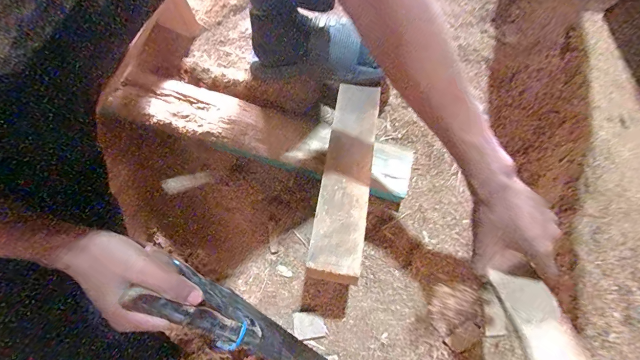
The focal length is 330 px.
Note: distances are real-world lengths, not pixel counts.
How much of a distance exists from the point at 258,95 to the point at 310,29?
15.7 cm

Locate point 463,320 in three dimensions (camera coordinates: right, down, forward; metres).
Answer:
(0.224, 0.218, 0.522)

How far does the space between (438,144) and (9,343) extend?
2.051ft

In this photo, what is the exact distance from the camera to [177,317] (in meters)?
0.30

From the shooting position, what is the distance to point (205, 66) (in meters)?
0.64

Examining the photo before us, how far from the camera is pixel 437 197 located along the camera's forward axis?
578mm

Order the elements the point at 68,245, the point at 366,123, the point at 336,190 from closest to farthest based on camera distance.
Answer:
the point at 68,245 < the point at 336,190 < the point at 366,123

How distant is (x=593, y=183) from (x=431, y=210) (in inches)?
11.43

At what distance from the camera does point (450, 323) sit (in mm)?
525

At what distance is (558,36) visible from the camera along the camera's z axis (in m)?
0.63

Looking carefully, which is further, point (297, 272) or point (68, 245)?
point (297, 272)

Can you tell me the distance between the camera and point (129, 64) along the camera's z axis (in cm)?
58.6

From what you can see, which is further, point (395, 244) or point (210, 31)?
point (210, 31)

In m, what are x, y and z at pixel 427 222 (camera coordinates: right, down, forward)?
(0.182, 0.072, 0.567)

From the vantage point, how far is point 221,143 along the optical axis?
21.71 inches

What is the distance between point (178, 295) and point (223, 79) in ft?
1.47

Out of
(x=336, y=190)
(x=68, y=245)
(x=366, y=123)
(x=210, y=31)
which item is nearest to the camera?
(x=68, y=245)

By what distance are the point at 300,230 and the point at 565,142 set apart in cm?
49.5

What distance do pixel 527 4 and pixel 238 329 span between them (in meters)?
0.76

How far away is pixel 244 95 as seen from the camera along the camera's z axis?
62.5 centimetres

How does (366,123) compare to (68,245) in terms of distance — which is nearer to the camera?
(68,245)

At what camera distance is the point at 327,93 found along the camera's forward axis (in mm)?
582

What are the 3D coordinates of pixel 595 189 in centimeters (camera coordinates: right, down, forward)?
(47.9, 1.6, 58.2)
